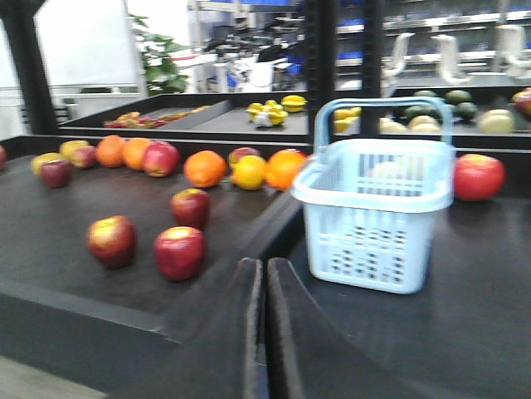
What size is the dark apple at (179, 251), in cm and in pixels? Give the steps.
Real span ~ 8.1 cm
Edge pixels: (176, 227), (184, 280)
Span in the image = sqrt((184 - 176)**2 + (280 - 227)**2) = 54 px
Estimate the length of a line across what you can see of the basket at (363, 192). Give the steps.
Real span ~ 19.6 cm
Edge pixels: (291, 188), (452, 197)
Span in the image = sqrt((452 - 291)**2 + (197 - 188)**2) = 161 px
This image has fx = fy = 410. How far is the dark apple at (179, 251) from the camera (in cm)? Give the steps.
Depth = focal length * real span / span in the image = 410 * 8.1 / 54 = 61.5 cm
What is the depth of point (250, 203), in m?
0.903
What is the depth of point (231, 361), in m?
0.068
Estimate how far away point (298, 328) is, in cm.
8.0
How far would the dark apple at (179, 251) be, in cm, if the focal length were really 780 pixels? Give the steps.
Depth = focal length * real span / span in the image = 780 * 8.1 / 54 = 117.0 cm
